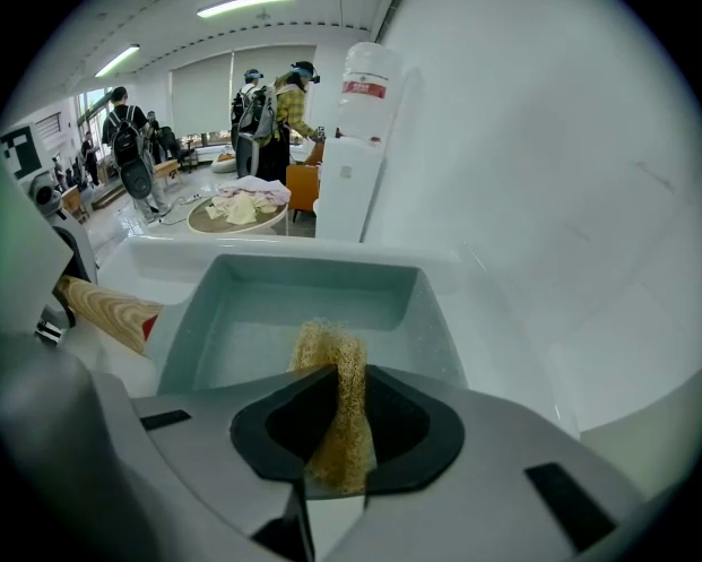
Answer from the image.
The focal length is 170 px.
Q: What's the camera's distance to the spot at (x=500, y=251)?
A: approximately 18.6 centimetres
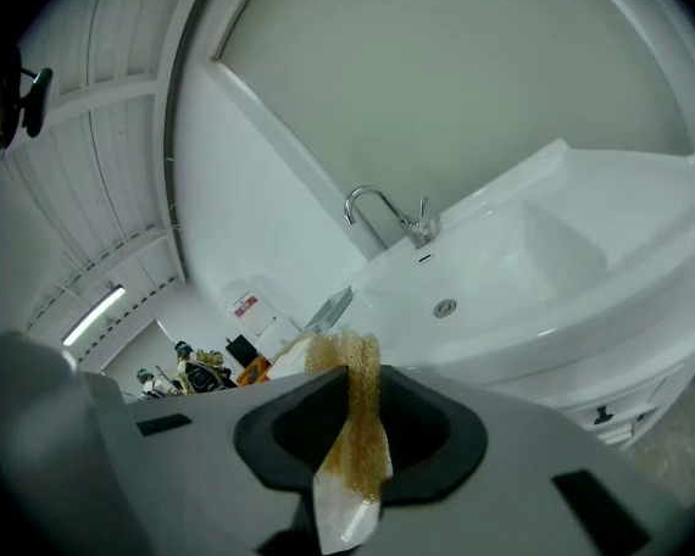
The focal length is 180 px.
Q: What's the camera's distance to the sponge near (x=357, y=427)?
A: approximately 10.4 centimetres
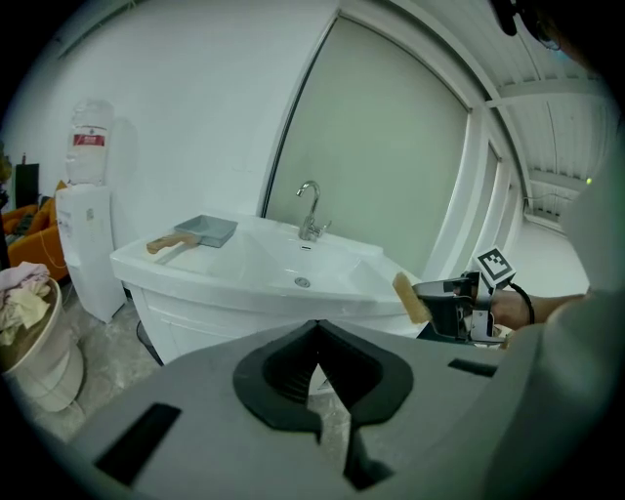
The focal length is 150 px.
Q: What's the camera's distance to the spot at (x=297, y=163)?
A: approximately 77.2 centimetres
